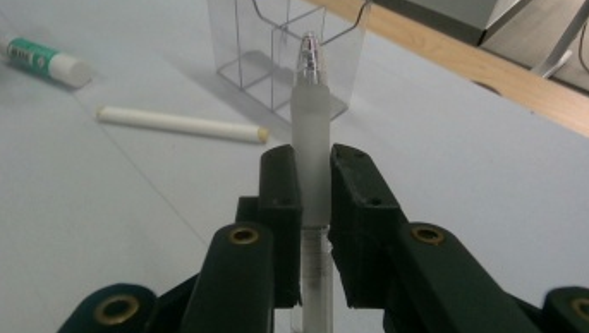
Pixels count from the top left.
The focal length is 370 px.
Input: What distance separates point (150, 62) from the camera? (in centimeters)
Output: Somewhere near 37.0 centimeters.
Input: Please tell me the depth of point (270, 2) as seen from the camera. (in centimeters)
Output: Maybe 30.9 centimeters.
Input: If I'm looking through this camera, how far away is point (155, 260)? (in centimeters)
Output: Depth: 23.3 centimeters.
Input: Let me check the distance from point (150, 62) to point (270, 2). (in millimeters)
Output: The distance is about 144 millimeters.
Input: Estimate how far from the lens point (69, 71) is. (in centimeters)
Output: About 32.0 centimeters from the camera.
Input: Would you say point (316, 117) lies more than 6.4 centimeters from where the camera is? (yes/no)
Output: yes
